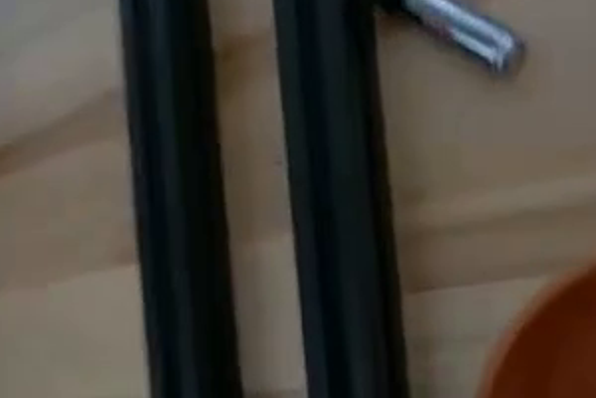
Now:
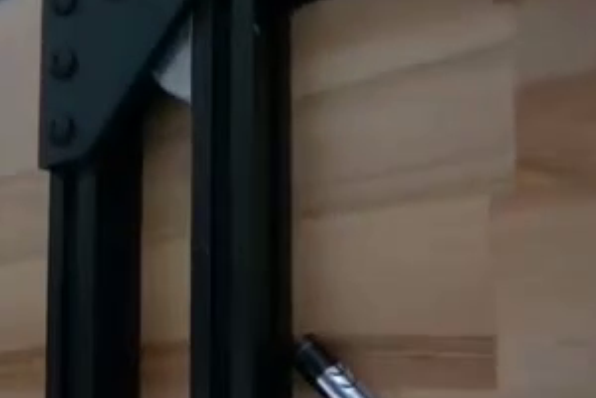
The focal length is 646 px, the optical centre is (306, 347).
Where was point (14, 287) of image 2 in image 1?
[78, 37]
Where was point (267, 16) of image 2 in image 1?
out of view
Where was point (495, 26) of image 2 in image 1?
out of view
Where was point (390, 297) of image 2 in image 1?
out of view
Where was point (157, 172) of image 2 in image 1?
out of view
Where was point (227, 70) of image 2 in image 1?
out of view
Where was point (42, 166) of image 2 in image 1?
out of view
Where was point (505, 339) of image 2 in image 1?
out of view
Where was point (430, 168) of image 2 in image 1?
out of view
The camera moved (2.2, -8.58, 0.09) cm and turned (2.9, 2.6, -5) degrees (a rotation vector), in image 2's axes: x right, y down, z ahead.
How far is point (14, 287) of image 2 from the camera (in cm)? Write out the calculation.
Match in image 1: (78, 37)
Lens distortion: small
Without the rotation = (78, 37) rotated by (-2.9, -2.6, 5) degrees = (77, 52)
Disparity in y = 52 - 287 = -235 px
Pixels from centre = 52 - 347 = -295 px
Depth = (focal length * move down - pixels from centre * move ahead) / disparity = (646 * (-8.58) - (-295) * 0.09) / (-235) = (-5542.68 - (-26.55)) / (-235) = -5516.13 / (-235) = 23.5 cm
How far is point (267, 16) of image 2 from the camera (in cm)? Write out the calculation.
Match in image 1: out of view, so can't triangulate
Depth by eye ≈ 17.0 cm
